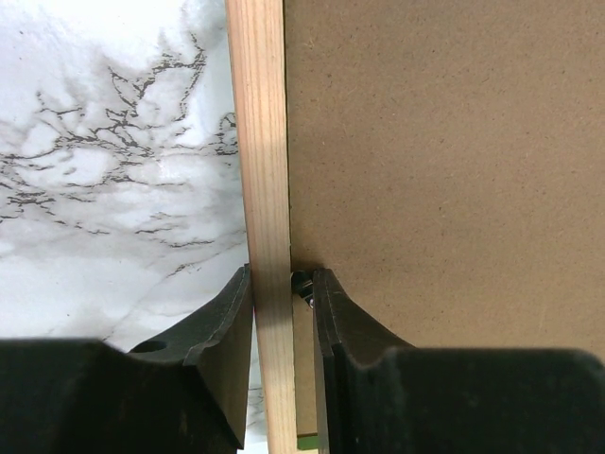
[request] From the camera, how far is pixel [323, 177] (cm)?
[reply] 13.5
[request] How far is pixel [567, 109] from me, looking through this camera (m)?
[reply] 0.135
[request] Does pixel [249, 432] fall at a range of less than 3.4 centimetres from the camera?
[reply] no
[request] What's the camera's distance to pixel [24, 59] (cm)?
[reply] 11.2
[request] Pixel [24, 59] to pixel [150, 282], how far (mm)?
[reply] 89
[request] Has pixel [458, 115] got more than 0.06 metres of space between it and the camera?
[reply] yes
